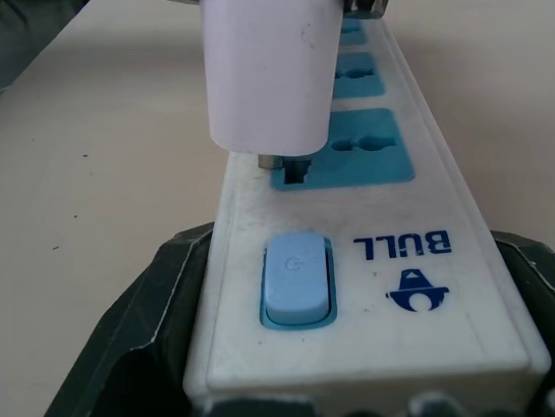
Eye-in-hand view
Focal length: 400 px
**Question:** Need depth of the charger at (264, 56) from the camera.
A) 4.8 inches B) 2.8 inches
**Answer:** B

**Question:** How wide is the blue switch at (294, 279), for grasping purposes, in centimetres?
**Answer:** 1.1 centimetres.

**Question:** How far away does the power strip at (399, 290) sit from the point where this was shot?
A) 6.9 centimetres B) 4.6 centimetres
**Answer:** A

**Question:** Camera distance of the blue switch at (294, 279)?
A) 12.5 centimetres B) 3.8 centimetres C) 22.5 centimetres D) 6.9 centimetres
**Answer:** D

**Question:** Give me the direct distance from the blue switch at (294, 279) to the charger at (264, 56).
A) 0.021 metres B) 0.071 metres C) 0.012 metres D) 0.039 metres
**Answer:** D

